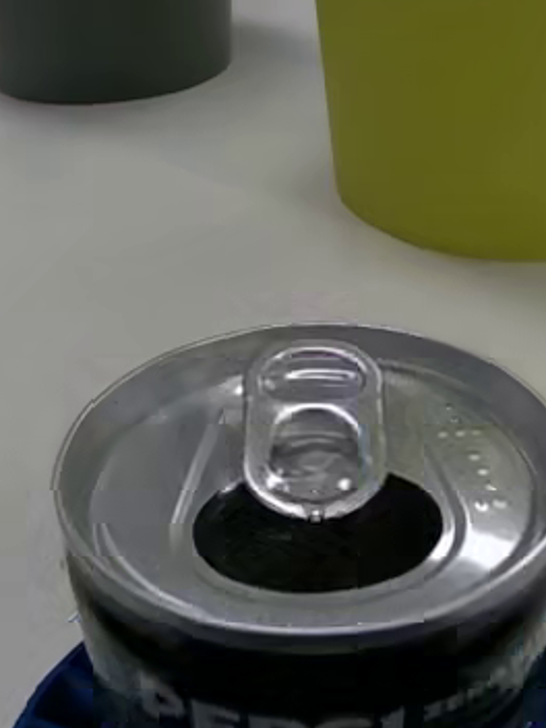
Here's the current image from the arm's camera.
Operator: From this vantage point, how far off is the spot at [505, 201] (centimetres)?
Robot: 29.9
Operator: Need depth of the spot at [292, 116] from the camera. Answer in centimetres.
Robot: 45.6
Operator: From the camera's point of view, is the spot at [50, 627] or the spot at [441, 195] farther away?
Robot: spot at [441, 195]
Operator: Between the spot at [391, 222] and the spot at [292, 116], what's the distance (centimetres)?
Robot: 15.3
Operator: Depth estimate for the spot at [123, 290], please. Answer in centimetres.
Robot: 31.1
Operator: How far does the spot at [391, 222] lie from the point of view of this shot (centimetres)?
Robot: 33.1
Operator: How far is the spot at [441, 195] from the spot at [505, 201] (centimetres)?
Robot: 2.4
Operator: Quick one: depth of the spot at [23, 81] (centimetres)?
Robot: 48.8
